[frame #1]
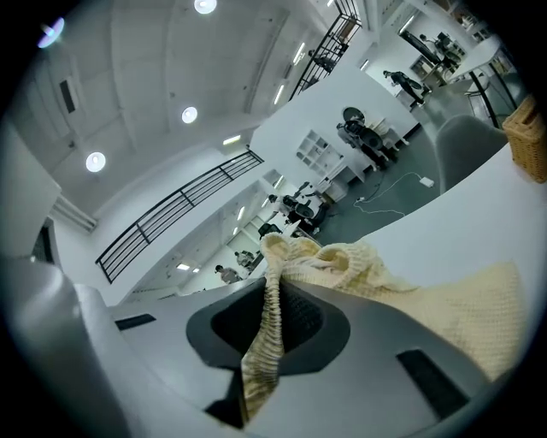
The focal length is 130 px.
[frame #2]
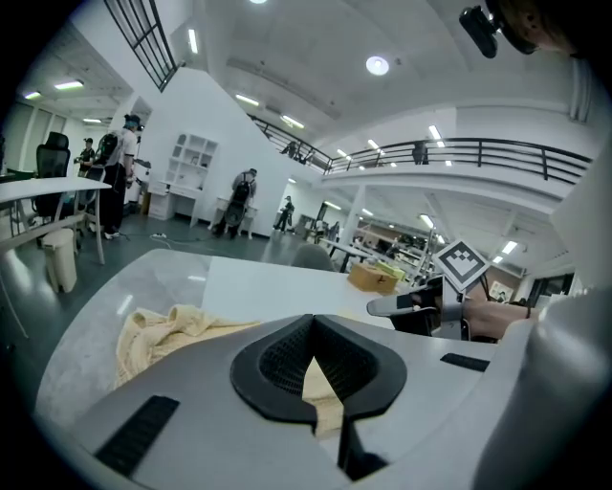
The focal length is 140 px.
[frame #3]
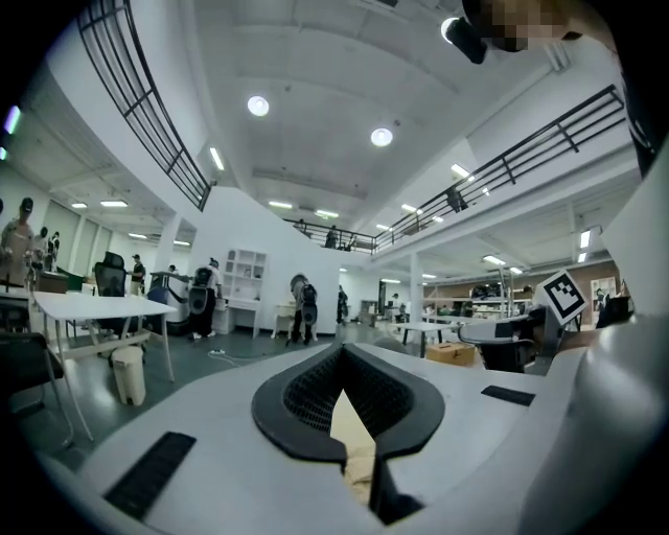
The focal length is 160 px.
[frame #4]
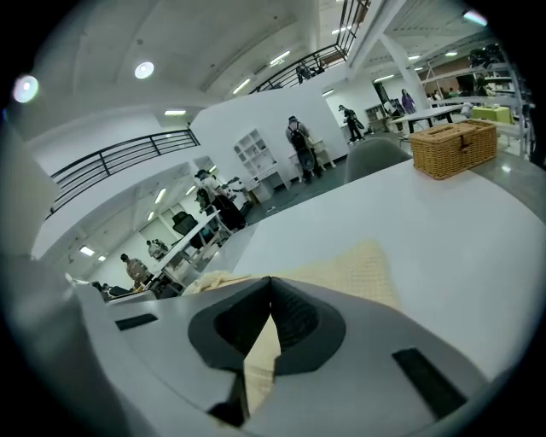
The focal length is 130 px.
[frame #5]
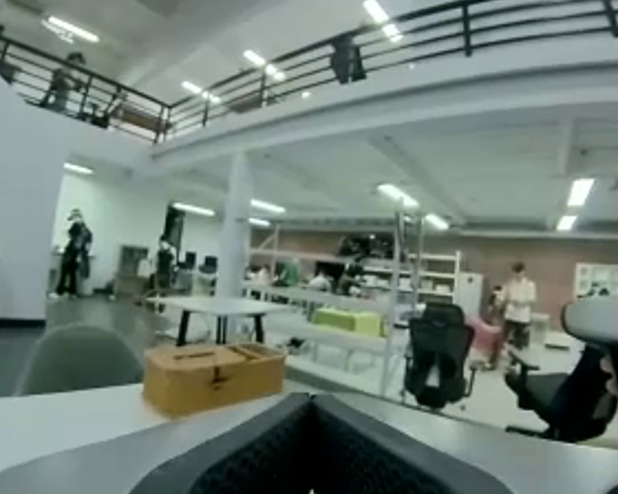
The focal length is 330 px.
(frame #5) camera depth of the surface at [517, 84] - 2.19 m
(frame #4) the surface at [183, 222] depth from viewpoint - 2.33 m
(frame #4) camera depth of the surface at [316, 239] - 0.29 m
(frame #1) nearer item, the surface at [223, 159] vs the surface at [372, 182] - the surface at [372, 182]
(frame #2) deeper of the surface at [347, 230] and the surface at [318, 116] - the surface at [318, 116]
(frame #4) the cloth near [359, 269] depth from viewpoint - 0.18 m
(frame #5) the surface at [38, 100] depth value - 4.18 m
